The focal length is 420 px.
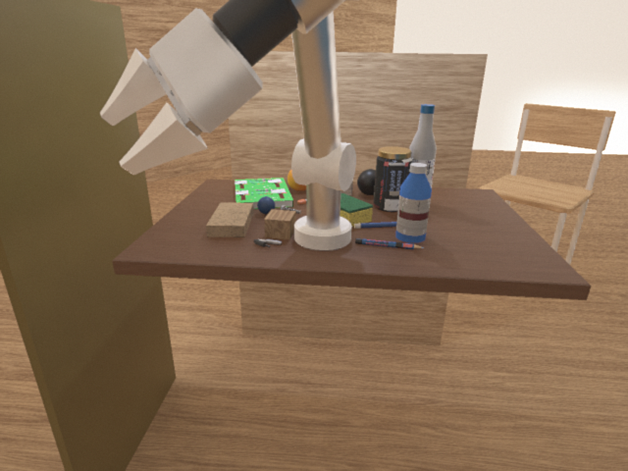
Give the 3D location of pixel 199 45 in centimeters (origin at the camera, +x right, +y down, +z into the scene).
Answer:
(-9.2, -15.2, 33.8)

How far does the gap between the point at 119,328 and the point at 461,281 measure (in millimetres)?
887

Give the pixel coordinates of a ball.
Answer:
[367,182]

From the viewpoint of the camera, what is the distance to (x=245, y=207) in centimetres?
90.7

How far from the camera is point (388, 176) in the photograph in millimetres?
928

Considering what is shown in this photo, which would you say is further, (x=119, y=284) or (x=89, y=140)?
(x=119, y=284)

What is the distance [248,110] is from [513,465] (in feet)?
4.437

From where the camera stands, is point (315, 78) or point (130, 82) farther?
point (315, 78)

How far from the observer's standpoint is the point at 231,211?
0.884 meters

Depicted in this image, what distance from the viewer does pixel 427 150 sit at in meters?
0.935

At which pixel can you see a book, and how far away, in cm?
(262, 188), 105.8 cm

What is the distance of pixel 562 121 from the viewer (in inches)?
84.76

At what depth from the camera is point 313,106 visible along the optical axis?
0.664 metres

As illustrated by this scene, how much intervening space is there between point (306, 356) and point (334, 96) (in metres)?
1.191

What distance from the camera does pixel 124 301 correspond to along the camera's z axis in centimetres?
113.4

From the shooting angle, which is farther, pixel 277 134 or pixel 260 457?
pixel 277 134

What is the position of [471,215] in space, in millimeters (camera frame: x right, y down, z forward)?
(357, -46, 952)

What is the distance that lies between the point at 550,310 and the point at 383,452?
1180 millimetres

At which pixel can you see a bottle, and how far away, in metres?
(414, 205), 0.779 metres

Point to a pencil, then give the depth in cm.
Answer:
(387, 243), 78.5 cm

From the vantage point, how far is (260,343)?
5.586ft
